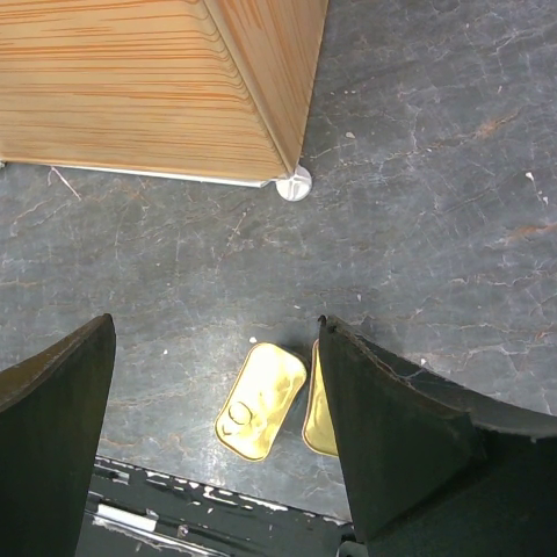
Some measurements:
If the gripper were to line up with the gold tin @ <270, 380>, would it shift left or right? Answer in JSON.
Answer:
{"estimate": "right"}
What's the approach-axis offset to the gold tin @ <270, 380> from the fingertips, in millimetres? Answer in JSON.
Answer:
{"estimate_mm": 101}
